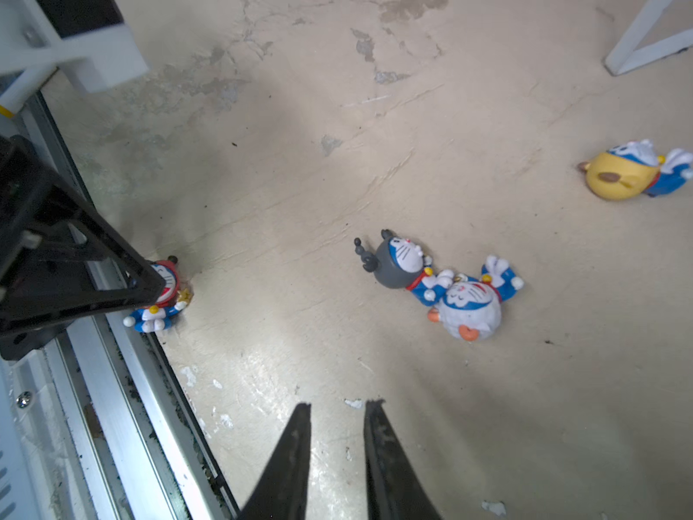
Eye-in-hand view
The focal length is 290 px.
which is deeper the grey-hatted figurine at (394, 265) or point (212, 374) point (212, 374)
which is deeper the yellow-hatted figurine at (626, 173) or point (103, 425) point (103, 425)
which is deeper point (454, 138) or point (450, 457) point (454, 138)
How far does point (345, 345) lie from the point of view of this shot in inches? 7.0
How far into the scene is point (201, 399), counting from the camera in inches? 7.1
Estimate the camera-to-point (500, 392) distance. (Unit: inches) 6.3
